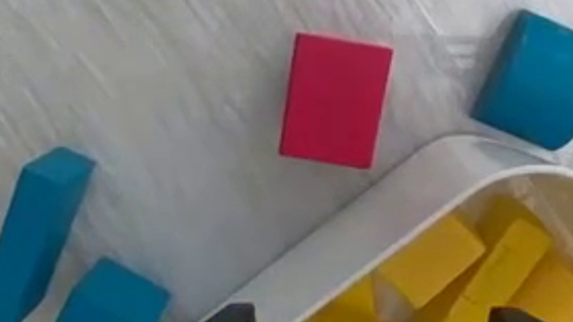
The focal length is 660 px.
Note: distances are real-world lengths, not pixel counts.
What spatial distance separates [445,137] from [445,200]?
78 millimetres

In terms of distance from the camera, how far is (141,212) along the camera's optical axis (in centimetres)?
24.1

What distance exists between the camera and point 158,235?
242 mm

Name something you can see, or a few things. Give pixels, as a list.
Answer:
- white tray (423,178)

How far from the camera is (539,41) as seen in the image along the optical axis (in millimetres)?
199

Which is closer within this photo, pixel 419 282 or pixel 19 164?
pixel 419 282

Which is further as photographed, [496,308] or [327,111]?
[327,111]

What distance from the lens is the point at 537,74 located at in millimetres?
199

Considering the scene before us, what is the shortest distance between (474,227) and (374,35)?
70 millimetres

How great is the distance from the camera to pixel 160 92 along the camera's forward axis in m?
0.230

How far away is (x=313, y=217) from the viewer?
236 mm

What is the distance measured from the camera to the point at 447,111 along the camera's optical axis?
22.3cm

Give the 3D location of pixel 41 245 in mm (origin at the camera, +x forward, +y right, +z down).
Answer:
(215, -78, 27)

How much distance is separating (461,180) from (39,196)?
5.15 inches

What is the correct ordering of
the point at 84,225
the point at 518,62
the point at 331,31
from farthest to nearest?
the point at 84,225 > the point at 331,31 > the point at 518,62

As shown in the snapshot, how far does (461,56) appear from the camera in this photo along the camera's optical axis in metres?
0.219

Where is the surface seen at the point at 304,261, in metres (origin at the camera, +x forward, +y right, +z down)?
(0.204, 0.006, 0.031)

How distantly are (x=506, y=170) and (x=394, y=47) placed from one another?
8.6 cm
